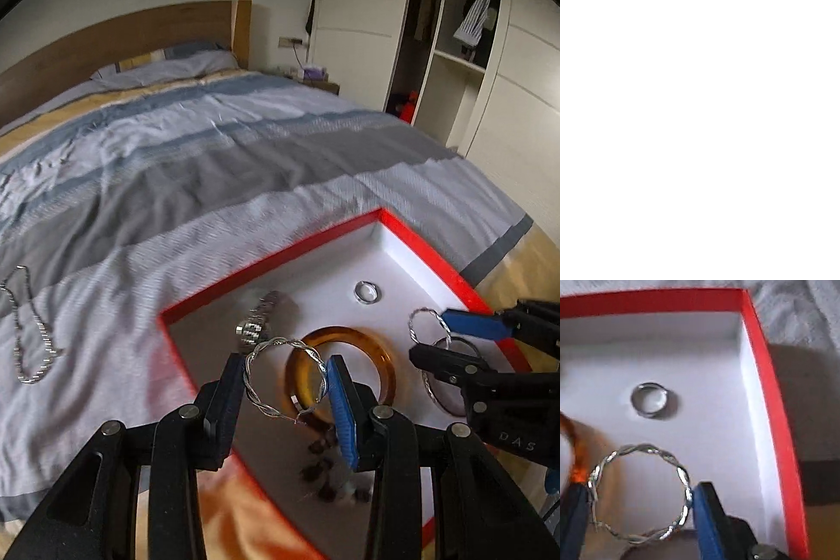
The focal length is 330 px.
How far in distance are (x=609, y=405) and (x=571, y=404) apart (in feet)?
0.071

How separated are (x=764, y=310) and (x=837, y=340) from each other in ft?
0.178

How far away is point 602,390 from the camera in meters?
0.178

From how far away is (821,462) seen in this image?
16.3 centimetres

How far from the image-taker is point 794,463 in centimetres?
12.1

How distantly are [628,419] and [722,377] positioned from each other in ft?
0.191

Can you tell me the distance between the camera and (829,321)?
21.8 centimetres

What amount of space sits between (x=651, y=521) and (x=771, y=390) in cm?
8.0

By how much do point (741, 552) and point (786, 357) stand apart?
0.141 m

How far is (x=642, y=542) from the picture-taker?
136 millimetres

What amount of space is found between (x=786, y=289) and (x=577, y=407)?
0.173 metres

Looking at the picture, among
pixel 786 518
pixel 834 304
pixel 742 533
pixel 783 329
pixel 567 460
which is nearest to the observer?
pixel 742 533

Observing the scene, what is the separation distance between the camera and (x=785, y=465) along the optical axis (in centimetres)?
13.0

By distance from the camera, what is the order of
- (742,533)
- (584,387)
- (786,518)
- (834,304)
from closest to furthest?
(742,533) → (786,518) → (584,387) → (834,304)

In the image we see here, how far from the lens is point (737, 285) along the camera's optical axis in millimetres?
229

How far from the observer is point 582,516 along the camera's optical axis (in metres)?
0.102

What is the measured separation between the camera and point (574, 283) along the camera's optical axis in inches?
8.88

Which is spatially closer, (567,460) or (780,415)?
(780,415)

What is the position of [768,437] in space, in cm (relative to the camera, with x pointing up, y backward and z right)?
(-0.8, -15.1, 3.2)

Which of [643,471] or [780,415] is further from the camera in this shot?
[643,471]

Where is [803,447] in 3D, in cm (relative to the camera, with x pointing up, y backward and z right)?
(-1.5, -16.7, 5.5)

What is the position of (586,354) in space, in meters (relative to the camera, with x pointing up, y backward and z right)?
(0.040, -0.189, -0.068)

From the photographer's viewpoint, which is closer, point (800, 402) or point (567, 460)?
point (567, 460)
